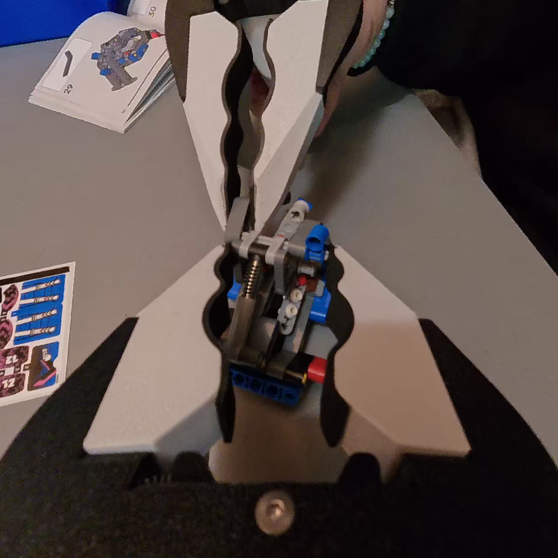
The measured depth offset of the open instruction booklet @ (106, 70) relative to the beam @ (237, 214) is 0.137 metres.
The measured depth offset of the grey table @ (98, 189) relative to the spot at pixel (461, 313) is 0.053 metres.
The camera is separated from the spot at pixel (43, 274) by 0.199 metres.
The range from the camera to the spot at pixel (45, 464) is 0.059 metres.
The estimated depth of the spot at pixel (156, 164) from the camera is 0.244 metres.
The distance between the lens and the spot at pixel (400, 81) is 0.264 metres.
